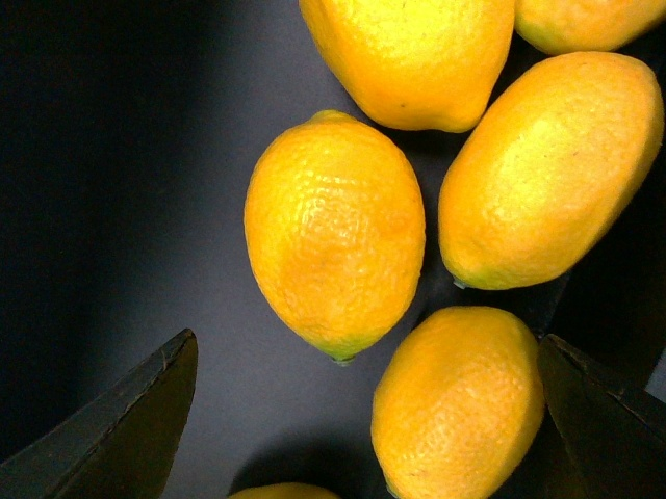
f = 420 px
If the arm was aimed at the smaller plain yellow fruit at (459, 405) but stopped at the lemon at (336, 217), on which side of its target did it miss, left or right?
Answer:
Left.
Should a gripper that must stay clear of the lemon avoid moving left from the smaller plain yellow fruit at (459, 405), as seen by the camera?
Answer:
Yes.
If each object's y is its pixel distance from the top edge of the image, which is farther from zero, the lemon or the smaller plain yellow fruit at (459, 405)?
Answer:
The smaller plain yellow fruit.
